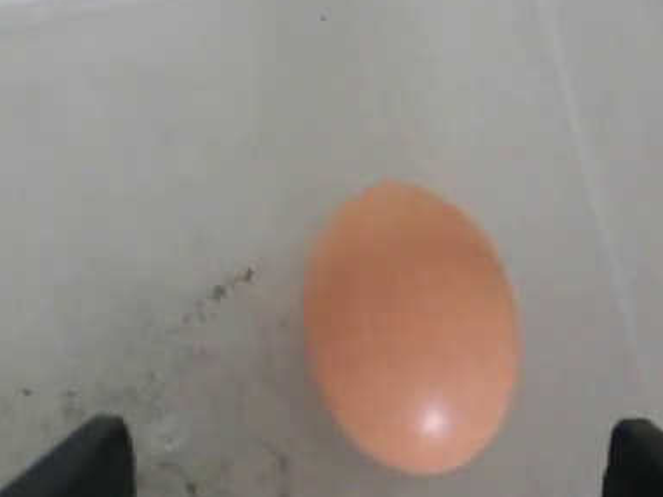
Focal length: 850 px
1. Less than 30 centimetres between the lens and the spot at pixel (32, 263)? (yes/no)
yes
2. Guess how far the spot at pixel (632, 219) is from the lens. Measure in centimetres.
approx. 21.6 centimetres
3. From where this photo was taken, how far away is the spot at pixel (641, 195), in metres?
approx. 0.217 metres
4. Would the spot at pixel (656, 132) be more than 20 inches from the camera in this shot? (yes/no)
no
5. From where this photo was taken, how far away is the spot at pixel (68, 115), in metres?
approx. 0.201 metres
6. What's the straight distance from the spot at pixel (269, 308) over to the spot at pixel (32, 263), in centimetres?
approx. 5.3 centimetres
